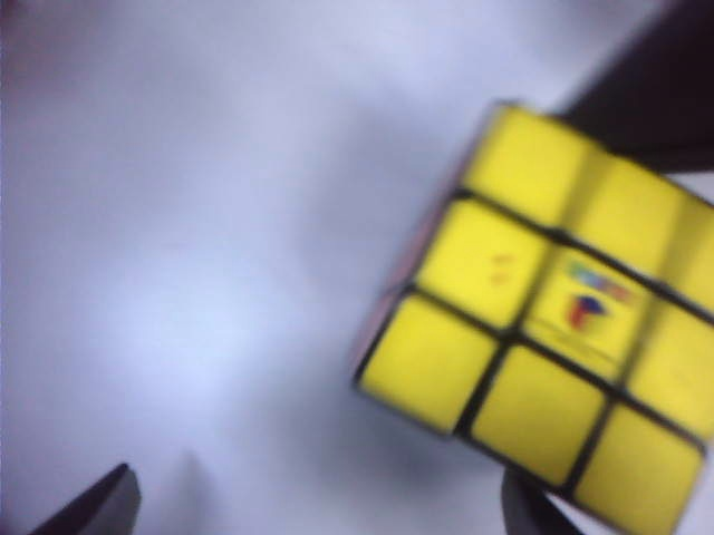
In a straight line, how far is the cube @ column 539, row 329 from the fingertips? No need to be exact. Spell it out. Five centimetres.
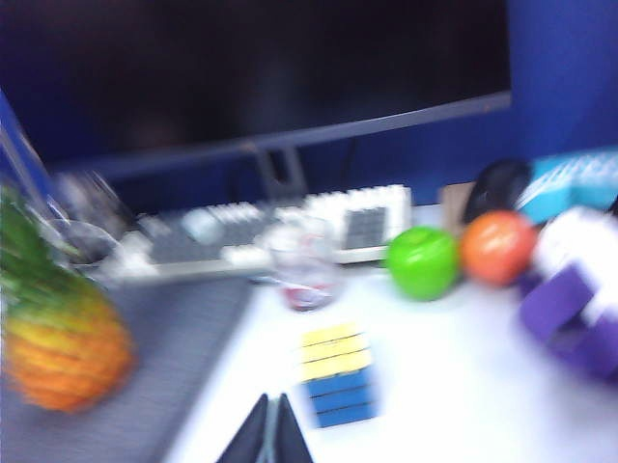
In a straight line, how far is the pineapple from the fingertips? No need to be exact. Spell it out. Thirty-eight centimetres.
